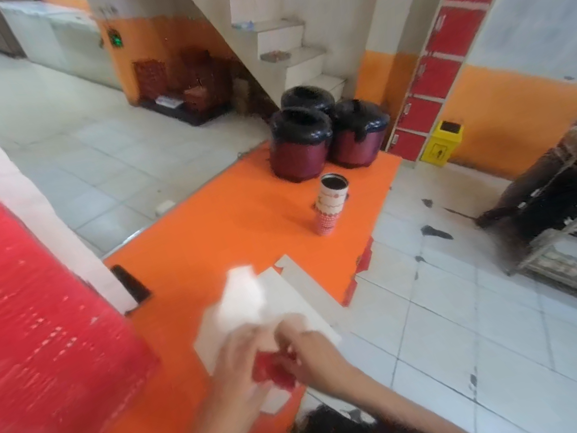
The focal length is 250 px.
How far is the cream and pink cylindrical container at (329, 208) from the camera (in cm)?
80.8
